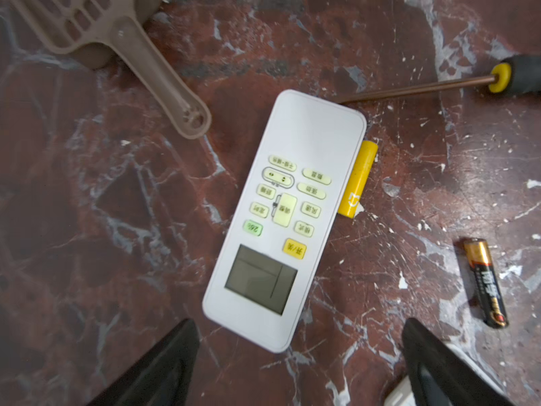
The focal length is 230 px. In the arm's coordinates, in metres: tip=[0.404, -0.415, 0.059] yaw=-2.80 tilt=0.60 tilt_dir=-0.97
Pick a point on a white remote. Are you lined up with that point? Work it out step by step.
White remote: pixel (296, 183)
Spot straight below the gripper: (311, 300)
Offset right in the image ≈ -0.006 m
Offset up in the image ≈ 0.065 m
Image right, in the arm's axes = (cos(yaw), sin(yaw)) = (cos(-2.80), sin(-2.80)) = (-0.942, -0.335)
Image up, in the arm's axes = (-sin(yaw), cos(yaw)) = (0.335, -0.942)
Move = offset right * image right + offset up * image up = -0.006 * (-0.942, -0.335) + 0.065 * (0.335, -0.942) = (0.027, -0.059) m
Goal = tip + move = (0.404, -0.415) + (0.027, -0.059) = (0.431, -0.474) m
Length of the move = sqrt(0.027^2 + (-0.059)^2) = 0.065 m
Lined up (within 0.02 m)? 0.065 >= 0.02, so no
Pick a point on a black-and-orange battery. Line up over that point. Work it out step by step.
Black-and-orange battery: pixel (476, 247)
Spot straight below the gripper: (311, 300)
Offset right in the image ≈ 0.089 m
Offset up in the image ≈ 0.031 m
Image right, in the arm's axes = (cos(yaw), sin(yaw)) = (cos(-2.80), sin(-2.80)) = (-0.942, -0.335)
Image up, in the arm's axes = (-sin(yaw), cos(yaw)) = (0.335, -0.942)
Move = offset right * image right + offset up * image up = 0.089 * (-0.942, -0.335) + 0.031 * (0.335, -0.942) = (-0.073, -0.059) m
Goal = tip + move = (0.404, -0.415) + (-0.073, -0.059) = (0.331, -0.474) m
Length of the move = sqrt((-0.073)^2 + (-0.059)^2) = 0.094 m
Lined up before moving (within 0.02 m)? 0.094 >= 0.02, so no
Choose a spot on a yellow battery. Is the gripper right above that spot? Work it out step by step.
Yellow battery: pixel (368, 151)
Spot straight below the gripper: (311, 300)
Offset right in the image ≈ 0.035 m
Offset up in the image ≈ 0.082 m
Image right, in the arm's axes = (cos(yaw), sin(yaw)) = (cos(-2.80), sin(-2.80)) = (-0.942, -0.335)
Image up, in the arm's axes = (-sin(yaw), cos(yaw)) = (0.335, -0.942)
Move = offset right * image right + offset up * image up = 0.035 * (-0.942, -0.335) + 0.082 * (0.335, -0.942) = (-0.005, -0.089) m
Goal = tip + move = (0.404, -0.415) + (-0.005, -0.089) = (0.399, -0.504) m
Length of the move = sqrt((-0.005)^2 + (-0.089)^2) = 0.089 m
Lined up (within 0.02 m)? 0.089 >= 0.02, so no
